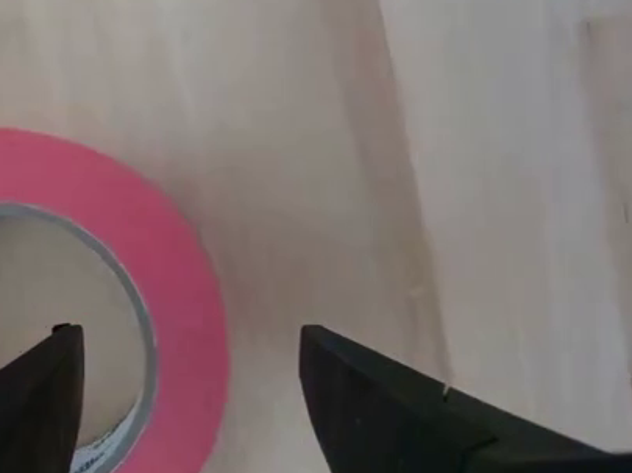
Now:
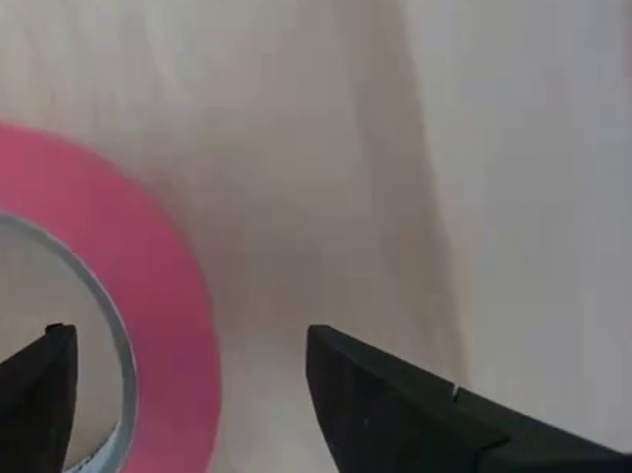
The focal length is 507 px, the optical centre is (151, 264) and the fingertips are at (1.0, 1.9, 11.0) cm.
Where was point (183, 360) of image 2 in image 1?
[198, 342]
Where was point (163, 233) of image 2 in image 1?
[182, 230]
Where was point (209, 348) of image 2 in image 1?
[221, 333]
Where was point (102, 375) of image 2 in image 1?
[125, 350]
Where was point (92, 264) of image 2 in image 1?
[121, 256]
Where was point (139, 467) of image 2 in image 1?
[155, 437]
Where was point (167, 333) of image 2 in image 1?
[184, 317]
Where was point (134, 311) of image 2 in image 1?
[156, 297]
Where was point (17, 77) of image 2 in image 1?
[54, 93]
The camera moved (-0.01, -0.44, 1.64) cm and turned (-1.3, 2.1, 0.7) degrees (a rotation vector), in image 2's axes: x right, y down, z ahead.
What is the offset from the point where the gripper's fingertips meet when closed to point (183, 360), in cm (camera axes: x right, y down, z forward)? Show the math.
Same point in image 1: (198, 342)
Lens distortion: small
With the camera's turn undone = (198, 342) rotated by (1.3, -2.1, -0.7) degrees = (180, 330)
Disparity in y = 330 - 360 = -30 px
Pixels from centre = 330 - 264 = 66 px
Depth = (focal length · move down - pixels from centre · move ahead) / disparity = (507 · (-0.44) - 66 · 1.64) / (-30) = (-223.08 - 108.24) / (-30) = -331.32 / (-30) = 11.0 cm
Right of the camera = (x - centre x) · depth / focal length = (183 - 151) · 11.0 / 507 = 0.7 cm
Down from the camera = (y - centre y) · depth / focal length = (360 - 264) · 11.0 / 507 = 2.1 cm
Offset = (right, down, depth) - fingertips = (0.7, 2.1, 11.0) - (1.0, 1.9, 11.0) = (-0.3, 0.2, 0.0) cm
Between the fingers? yes
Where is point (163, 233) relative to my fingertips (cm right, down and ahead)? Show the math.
Same point in image 1: (182, 230)
Lens distortion: small
With the camera's turn undone = (182, 230) rotated by (1.3, -2.1, -0.7) degrees = (163, 218)
Disparity in y = 218 - 233 = -15 px
Pixels from centre = 218 - 264 = -46 px
Depth = (focal length · move down - pixels from centre · move ahead) / disparity = (507 · (-0.44) - (-46) · 1.64) / (-15) = (-223.08 - (-75.44)) / (-15) = -147.64 / (-15) = 9.8 cm
Right of the camera = (x - centre x) · depth / focal length = (163 - 151) · 9.8 / 507 = 0.2 cm
Down from the camera = (y - centre y) · depth / focal length = (233 - 264) · 9.8 / 507 = -0.6 cm
Offset = (right, down, depth) - fingertips = (0.2, -0.6, 9.8) - (1.0, 1.9, 11.0) = (-0.8, -2.5, -1.2) cm
Between the fingers? no
